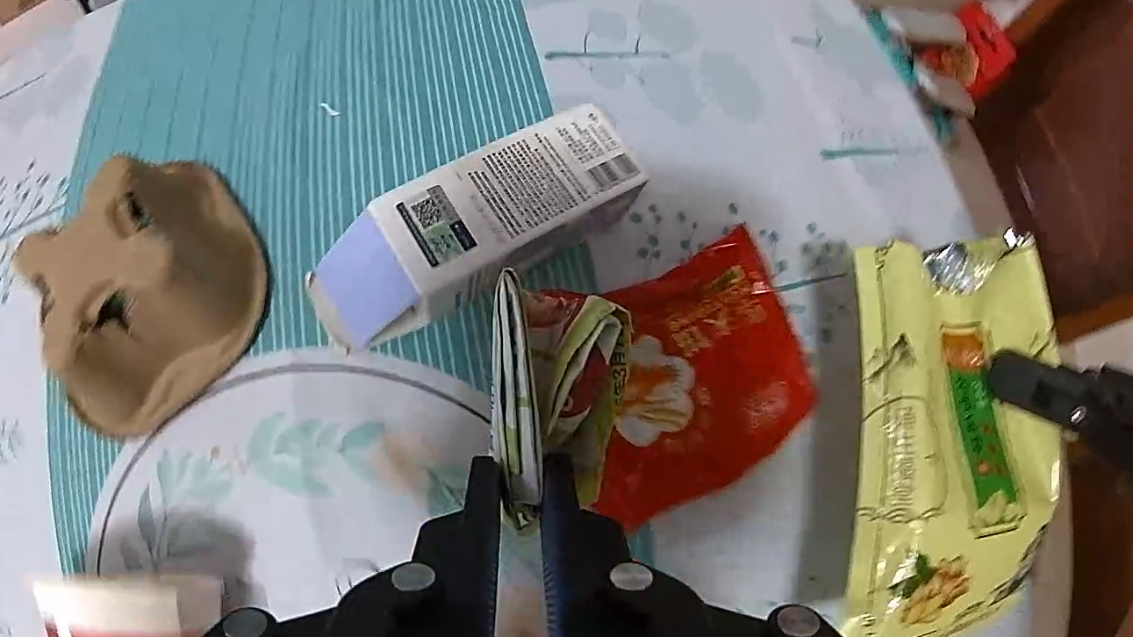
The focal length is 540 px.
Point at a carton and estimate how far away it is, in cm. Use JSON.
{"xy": [485, 223], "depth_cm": 14.4}
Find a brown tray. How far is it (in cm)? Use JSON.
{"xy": [152, 289], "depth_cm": 12.4}
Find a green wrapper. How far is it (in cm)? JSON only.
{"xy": [522, 394], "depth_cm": 10.5}
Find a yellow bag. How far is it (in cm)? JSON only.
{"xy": [942, 447], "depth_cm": 15.3}
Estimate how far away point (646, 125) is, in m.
0.197
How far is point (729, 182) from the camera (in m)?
0.194
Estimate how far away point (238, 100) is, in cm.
18.7
